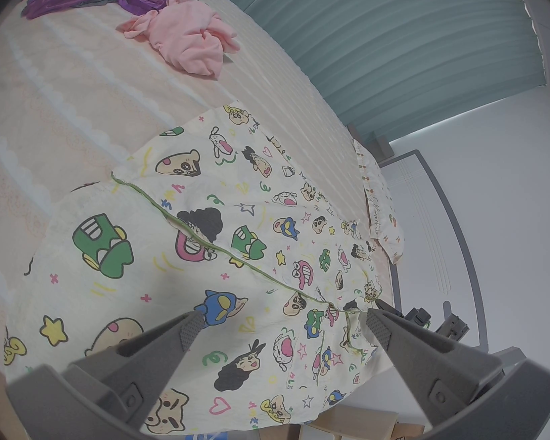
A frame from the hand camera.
Prompt: what depth is the spot at (x=238, y=232) at
Use cm.
Response: 19.9 cm

Prompt: How far is the spot at (x=253, y=371) to the spot at (x=244, y=350)? Use cm.
Response: 3.6 cm

Prompt: From this vantage point, how far off is the spot at (x=202, y=232)? Use cm.
Response: 16.5 cm

Prompt: How far away does the spot at (x=253, y=371) sit from the point where this was shot? Use cm.
Response: 15.0 cm

Prompt: Does the spot at (x=244, y=350) fall at a range of less than 7 cm from the camera? (Y/N)
Response: N

